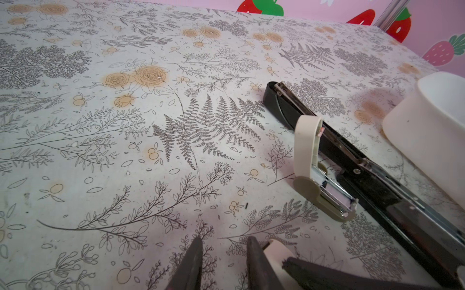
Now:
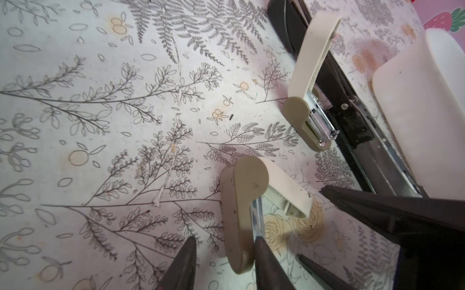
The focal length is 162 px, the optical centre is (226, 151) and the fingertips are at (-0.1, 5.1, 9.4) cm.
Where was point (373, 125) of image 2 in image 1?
[397, 183]
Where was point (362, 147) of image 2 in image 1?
[392, 209]
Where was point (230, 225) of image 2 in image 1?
out of view
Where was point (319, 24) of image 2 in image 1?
[303, 126]
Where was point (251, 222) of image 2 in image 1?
out of view
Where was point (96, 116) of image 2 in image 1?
[137, 233]
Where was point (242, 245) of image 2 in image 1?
out of view
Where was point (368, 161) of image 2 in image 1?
[406, 223]
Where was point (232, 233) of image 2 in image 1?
out of view
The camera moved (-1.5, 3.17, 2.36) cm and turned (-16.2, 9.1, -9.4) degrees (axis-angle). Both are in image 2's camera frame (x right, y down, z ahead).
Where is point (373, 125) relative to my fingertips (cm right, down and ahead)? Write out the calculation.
Match in image 1: (397, 183)
Lens distortion: small, but non-square pixels can throw off triangulation
Depth ≈ 16.6 cm
Right of the camera ≈ 15.2 cm
Down from the camera ≈ -2.6 cm
From the fingertips = (right, down, depth) − fingertips = (15.2, -2.6, 16.6) − (-0.1, 5.1, 9.4) = (15.3, -7.7, 7.2) cm
Would the fingertips close on that exact spot? no
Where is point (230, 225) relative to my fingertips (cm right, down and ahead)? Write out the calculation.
Match in image 1: out of view, so can't triangulate
Depth ≈ 10.2 cm
Right of the camera ≈ 0.3 cm
Down from the camera ≈ 4.3 cm
From the fingertips = (right, down, depth) − fingertips = (0.3, 4.3, 10.2) − (-0.1, 5.1, 9.4) = (0.4, -0.8, 0.8) cm
Would the fingertips close on that exact spot? maybe
